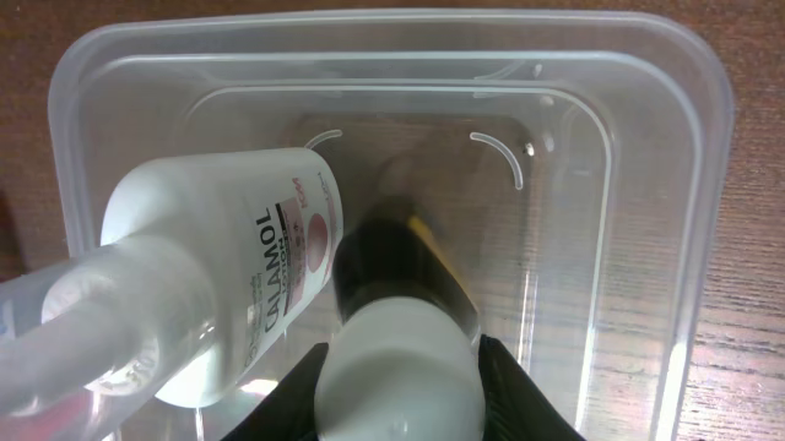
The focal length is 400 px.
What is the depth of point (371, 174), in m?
0.178
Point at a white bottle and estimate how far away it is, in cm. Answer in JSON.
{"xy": [222, 232], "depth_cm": 9.0}
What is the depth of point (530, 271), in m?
0.177
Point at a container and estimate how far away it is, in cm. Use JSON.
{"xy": [541, 118], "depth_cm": 16.4}
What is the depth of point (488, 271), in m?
0.179
